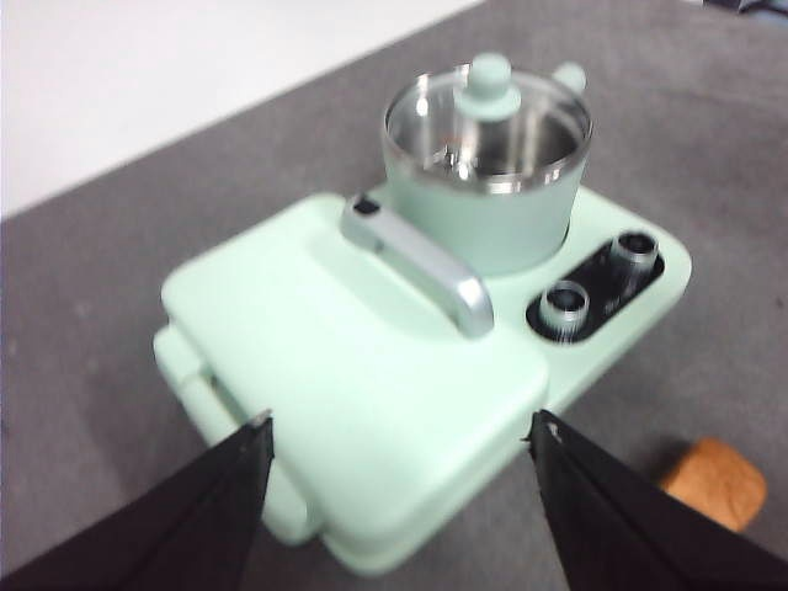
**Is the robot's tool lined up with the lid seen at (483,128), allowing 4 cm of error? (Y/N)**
N

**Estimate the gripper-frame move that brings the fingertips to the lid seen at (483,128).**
5.9 cm to the right / 4.2 cm up / 33.1 cm forward

